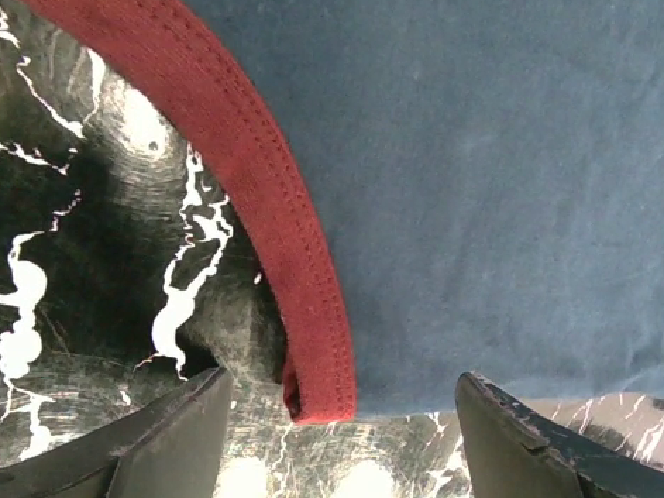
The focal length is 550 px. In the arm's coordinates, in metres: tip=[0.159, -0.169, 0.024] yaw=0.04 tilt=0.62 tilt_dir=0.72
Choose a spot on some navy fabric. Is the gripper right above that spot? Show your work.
Navy fabric: pixel (547, 162)
Going straight down, the gripper lands at: (333, 380)
Offset right in the picture ≈ 0.084 m
Offset up in the picture ≈ 0.050 m
Picture right, in the arm's axes = (cos(yaw), sin(yaw)) = (cos(0.04), sin(0.04)) = (0.999, 0.040)
Picture up, in the arm's axes = (-sin(yaw), cos(yaw)) = (-0.040, 0.999)
Move = offset right × picture right + offset up × picture up = 0.084 × (0.999, 0.040) + 0.050 × (-0.040, 0.999) = (0.082, 0.053) m
Target = tip + move = (0.159, -0.169) + (0.082, 0.053) = (0.241, -0.116) m
Length of the move = √(0.082² + 0.053²) = 0.098 m
Lined up (within 0.02 m)? 0.098 ≥ 0.02, so no
